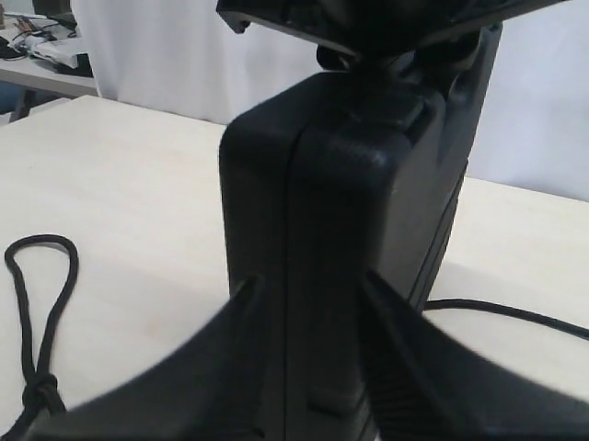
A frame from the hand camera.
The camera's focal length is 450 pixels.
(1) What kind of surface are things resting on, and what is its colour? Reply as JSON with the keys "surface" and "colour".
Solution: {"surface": "table", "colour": "white"}
(2) Give the depth of the case at <340, 230> relative to the camera.
Solution: Approximately 13.5 centimetres
(3) how far past the surface at <493, 391> is the surface at <55, 389>, depth-wise
Solution: Approximately 23.1 centimetres
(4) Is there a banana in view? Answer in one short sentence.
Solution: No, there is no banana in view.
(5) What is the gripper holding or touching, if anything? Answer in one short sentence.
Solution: The blurry dark fingers are at a black, box-shaped object, but it isn't clear whether they are touching it.
